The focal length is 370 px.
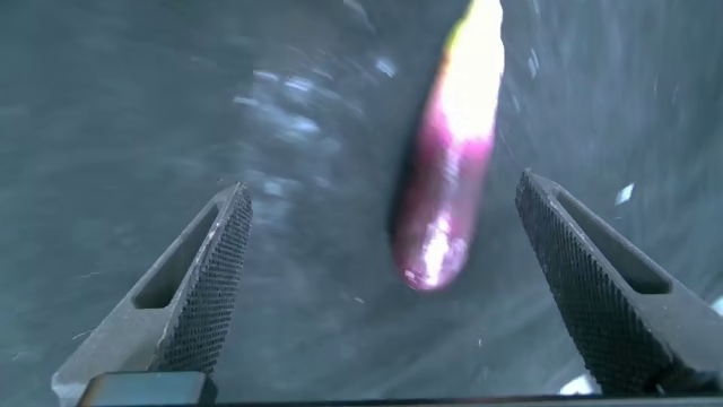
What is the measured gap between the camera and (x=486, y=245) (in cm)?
26.0

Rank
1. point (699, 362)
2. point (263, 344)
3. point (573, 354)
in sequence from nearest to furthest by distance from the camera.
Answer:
point (699, 362), point (263, 344), point (573, 354)

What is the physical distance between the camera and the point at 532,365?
324mm

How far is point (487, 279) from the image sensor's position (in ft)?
0.887

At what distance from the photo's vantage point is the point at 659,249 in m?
0.331

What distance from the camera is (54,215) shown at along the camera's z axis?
0.171 metres

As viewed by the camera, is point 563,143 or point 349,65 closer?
point 349,65

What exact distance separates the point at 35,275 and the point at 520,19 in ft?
0.965

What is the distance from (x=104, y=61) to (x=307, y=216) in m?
0.120

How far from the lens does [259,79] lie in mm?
181

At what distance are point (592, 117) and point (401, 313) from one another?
0.634ft

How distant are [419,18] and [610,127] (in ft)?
0.565

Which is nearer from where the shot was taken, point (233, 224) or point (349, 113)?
point (233, 224)

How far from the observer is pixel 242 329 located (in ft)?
0.713

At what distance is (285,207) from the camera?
0.204 metres

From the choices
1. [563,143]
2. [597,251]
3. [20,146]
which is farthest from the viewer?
[563,143]

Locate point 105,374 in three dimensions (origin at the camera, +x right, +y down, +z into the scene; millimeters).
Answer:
(-42, 29, 61)

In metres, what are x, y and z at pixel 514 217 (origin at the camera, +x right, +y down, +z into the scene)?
(0.115, 0.011, 0.261)

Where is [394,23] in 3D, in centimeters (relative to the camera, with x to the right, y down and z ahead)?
(2.1, -9.5, 19.3)

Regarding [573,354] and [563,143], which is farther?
[573,354]

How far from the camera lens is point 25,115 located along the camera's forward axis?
156 mm

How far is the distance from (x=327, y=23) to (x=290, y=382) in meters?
0.218

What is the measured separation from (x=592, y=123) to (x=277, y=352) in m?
0.267
